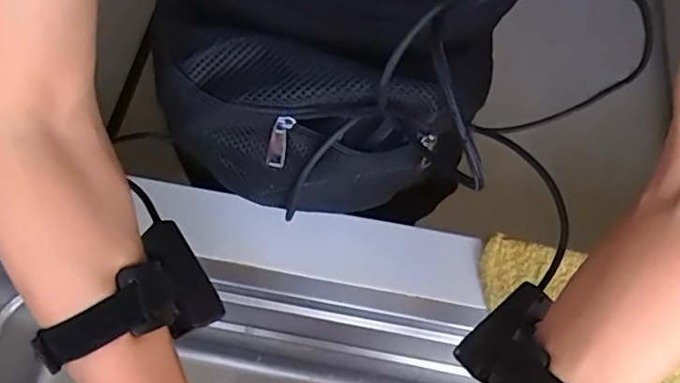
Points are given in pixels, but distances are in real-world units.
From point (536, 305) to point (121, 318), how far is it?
0.24 meters

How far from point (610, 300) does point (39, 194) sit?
0.28 metres

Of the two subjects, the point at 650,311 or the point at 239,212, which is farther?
the point at 239,212

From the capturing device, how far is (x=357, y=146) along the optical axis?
0.38 m

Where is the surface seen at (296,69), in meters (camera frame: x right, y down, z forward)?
(-0.027, -0.077, 0.354)

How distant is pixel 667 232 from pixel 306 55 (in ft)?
0.73

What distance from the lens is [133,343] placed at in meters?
0.28

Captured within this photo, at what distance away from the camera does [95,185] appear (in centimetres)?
29.0

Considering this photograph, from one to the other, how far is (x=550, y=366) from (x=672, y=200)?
0.337ft

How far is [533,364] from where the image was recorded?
30.1 cm

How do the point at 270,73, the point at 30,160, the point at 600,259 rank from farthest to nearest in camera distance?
the point at 270,73
the point at 600,259
the point at 30,160

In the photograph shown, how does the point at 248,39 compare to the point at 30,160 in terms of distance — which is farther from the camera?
the point at 248,39

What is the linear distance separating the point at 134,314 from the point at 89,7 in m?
0.15

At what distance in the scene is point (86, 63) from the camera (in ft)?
0.92

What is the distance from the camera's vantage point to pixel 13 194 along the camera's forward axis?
0.852 ft

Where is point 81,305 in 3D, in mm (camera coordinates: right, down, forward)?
(-126, 56, 275)

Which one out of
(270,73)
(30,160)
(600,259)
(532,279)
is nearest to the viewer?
(30,160)

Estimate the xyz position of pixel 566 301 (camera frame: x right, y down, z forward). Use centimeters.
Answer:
(12.4, 6.0, 30.9)

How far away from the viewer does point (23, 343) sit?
574mm

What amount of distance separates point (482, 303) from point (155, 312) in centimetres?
27.7

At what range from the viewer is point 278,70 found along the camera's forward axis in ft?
1.16

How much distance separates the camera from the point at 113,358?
0.914ft

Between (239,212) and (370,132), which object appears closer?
(370,132)
